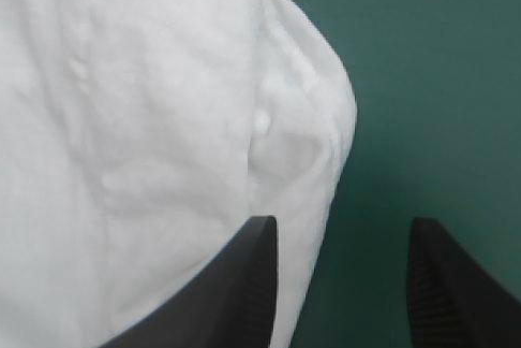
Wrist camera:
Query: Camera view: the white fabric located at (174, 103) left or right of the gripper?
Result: To line up with the white fabric located at (174, 103), the gripper must shift left.
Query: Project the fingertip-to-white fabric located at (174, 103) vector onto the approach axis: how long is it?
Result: For the fingertips to be even with the white fabric located at (174, 103), the arm must advance 9.6 centimetres.
